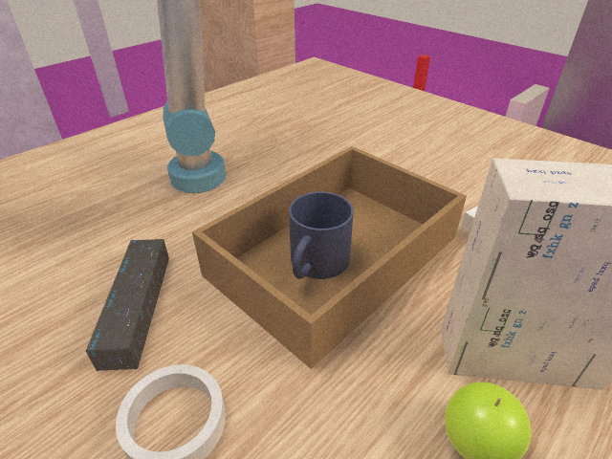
[request] Tell me how much more distant the mug seen at <320, 243> is than the point at <500, 417>. (in centimeters) No need to be exact. Spell it out.
[reply] seventeen centimetres
[request] Tell me how much more distant the point at <243, 207> is than the point at <563, 255>. (in centimeters) No need to be exact. Spell it out.
[reply] twenty-two centimetres
[request] Tell me how much more distant the point at <424, 184> is than the point at <198, 458>. (in centimeters) No need to be exact. Spell it out.
[reply] twenty-three centimetres
